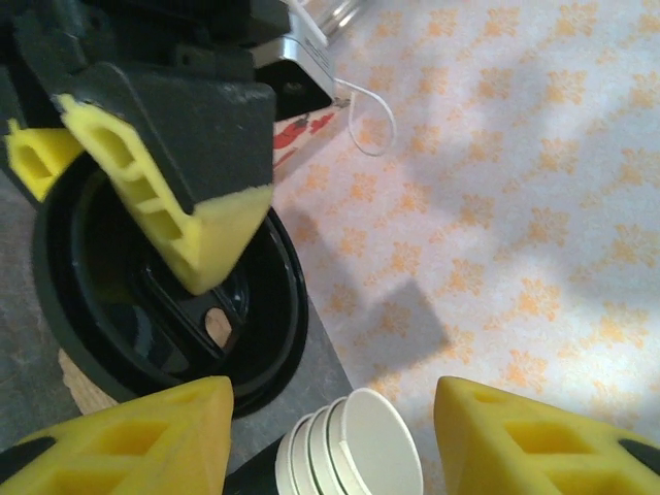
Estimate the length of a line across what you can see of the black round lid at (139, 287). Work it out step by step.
True size ~ 8.3 cm
Edges: (33, 256), (305, 338)
Size in the image = sqrt((305 - 33)**2 + (338 - 256)**2) = 284 px
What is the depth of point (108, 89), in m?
0.089
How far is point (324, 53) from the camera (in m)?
0.180
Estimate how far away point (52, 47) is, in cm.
8.7
